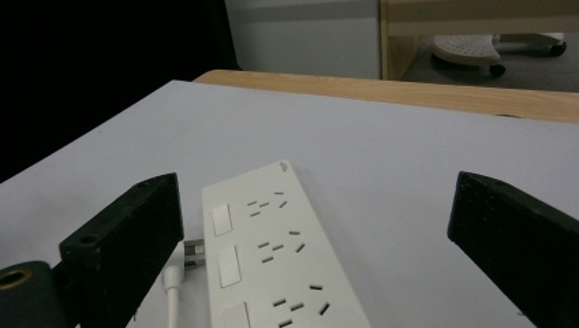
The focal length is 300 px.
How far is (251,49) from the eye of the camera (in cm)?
163.2

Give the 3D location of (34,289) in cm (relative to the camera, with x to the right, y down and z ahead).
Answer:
(-4.5, 2.2, 5.2)

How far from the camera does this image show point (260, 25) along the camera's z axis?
1523 mm

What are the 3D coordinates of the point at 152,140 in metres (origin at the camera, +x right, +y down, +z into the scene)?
(-0.191, -0.033, 0.415)

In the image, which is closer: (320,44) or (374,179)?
(374,179)

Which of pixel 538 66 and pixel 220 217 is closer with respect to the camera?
pixel 220 217

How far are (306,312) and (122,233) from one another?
0.13 metres

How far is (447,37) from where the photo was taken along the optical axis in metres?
1.66

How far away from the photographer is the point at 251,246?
208 millimetres

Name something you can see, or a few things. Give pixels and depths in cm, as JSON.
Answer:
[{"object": "strip", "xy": [273, 260], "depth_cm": 19.5}]

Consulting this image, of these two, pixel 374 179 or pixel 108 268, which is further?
pixel 374 179

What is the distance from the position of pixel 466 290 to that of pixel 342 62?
4.604 ft

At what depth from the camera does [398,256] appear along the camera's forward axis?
206mm

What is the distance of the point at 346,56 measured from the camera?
1.42 metres

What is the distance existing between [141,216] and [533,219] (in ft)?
0.31

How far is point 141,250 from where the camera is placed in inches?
2.91

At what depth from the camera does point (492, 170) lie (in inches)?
9.68

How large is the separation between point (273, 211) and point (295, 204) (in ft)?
0.06
